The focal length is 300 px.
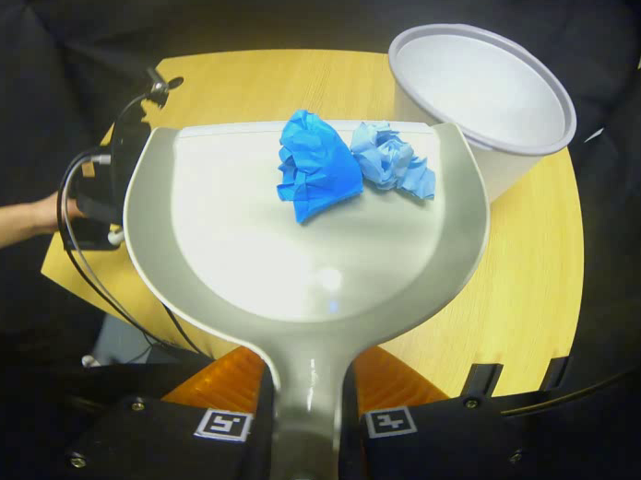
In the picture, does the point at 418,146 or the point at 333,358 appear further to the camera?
the point at 418,146

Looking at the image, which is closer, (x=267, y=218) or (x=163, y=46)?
(x=267, y=218)

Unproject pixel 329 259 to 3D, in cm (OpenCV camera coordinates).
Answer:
(0.5, 1.1, 15.7)

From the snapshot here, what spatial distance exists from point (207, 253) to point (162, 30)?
601 millimetres

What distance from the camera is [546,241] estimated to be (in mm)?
333

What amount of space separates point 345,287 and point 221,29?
23.28 inches

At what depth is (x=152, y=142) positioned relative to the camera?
149 millimetres

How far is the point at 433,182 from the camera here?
0.524 ft

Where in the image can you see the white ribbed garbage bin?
(483, 88)

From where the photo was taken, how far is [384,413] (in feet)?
0.239

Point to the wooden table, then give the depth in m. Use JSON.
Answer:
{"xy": [528, 268], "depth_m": 0.324}

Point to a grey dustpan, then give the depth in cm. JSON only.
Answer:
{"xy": [242, 240], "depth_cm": 15.8}

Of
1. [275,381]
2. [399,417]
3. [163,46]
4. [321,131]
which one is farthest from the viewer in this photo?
[163,46]

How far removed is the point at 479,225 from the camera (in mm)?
134

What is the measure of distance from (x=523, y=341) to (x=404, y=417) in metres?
0.334

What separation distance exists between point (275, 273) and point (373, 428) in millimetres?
103

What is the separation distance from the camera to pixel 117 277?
0.346m

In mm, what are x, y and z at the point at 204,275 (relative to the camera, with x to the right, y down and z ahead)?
(-61, 21, 151)

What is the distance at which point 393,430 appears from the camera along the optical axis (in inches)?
2.53

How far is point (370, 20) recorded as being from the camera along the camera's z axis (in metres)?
0.400
